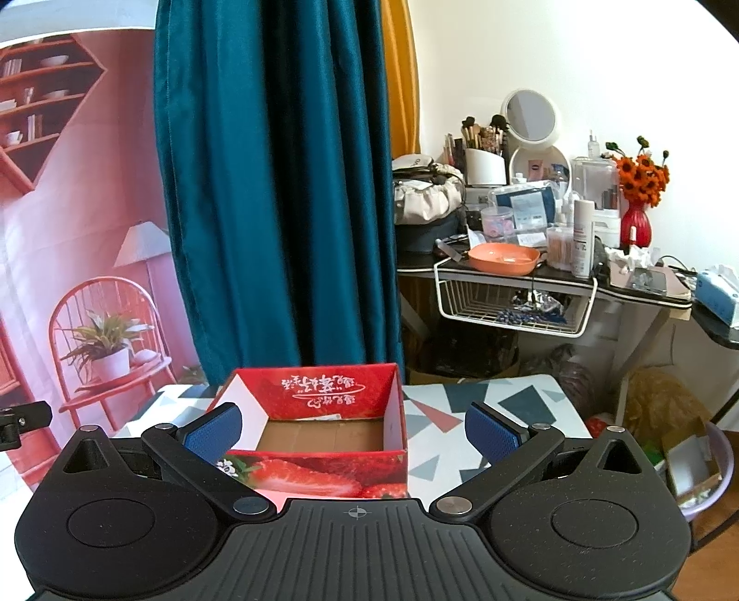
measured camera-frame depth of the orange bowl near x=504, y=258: 25.0 inches
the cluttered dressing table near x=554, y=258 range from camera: 25.2 inches
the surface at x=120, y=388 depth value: 37.6 inches
